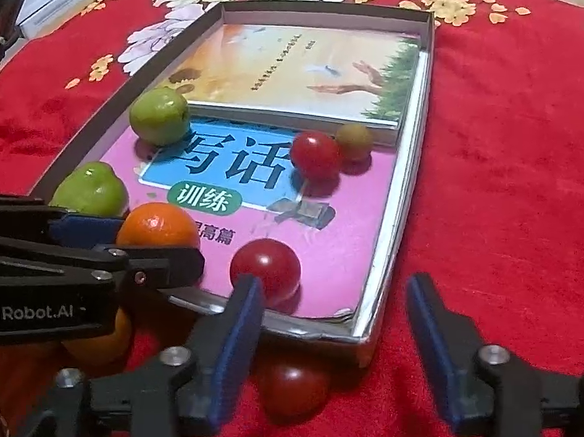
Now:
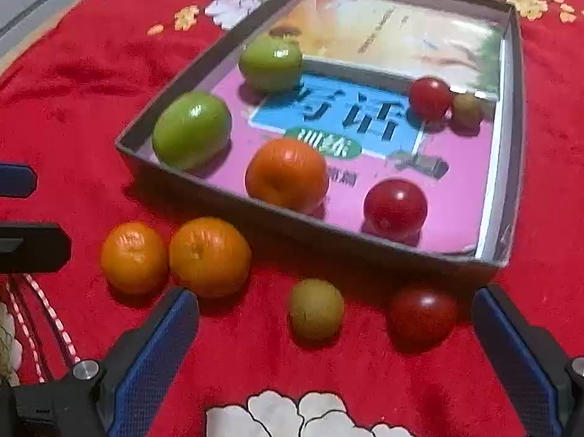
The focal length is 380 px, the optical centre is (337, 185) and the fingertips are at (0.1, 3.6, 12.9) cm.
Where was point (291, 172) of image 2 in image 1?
[154, 241]
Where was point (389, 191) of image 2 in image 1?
[253, 256]
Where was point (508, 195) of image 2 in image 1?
[392, 246]
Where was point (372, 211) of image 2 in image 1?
[237, 278]
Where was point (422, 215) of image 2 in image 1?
[292, 278]
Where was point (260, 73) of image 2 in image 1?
[146, 127]
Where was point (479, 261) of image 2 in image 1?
[340, 334]
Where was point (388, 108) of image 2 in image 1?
[276, 150]
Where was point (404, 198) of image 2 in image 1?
[269, 262]
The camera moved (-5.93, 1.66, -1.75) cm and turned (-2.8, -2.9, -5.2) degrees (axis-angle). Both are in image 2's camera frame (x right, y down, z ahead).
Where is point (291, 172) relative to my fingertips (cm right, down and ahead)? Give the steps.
In image 1: (154, 241)
Lens distortion: too large to triangulate
Estimated depth ≈ 17.8 cm
Right of the camera = (x - centre x) · depth / focal length = (291 - 337) · 17.8 / 380 = -2.2 cm
Down from the camera = (y - centre y) · depth / focal length = (172 - 185) · 17.8 / 380 = -0.6 cm
From the fingertips = (right, down, depth) - fingertips = (-2.2, -0.6, 17.8) - (0.1, 3.6, 12.9) = (-2.3, -4.2, 4.9) cm
If I closed now, would that point be between the fingertips? no
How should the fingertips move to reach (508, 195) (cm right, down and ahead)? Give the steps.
In image 1: (392, 246)
Lens distortion: too large to triangulate
Estimated depth ≈ 18.7 cm
Right of the camera ≈ 9.1 cm
Down from the camera ≈ 0.5 cm
From the fingertips = (right, down, depth) - fingertips = (9.1, 0.5, 18.7) - (0.1, 3.6, 12.9) = (9.0, -3.1, 5.8) cm
If I closed now, would that point be between the fingertips? no
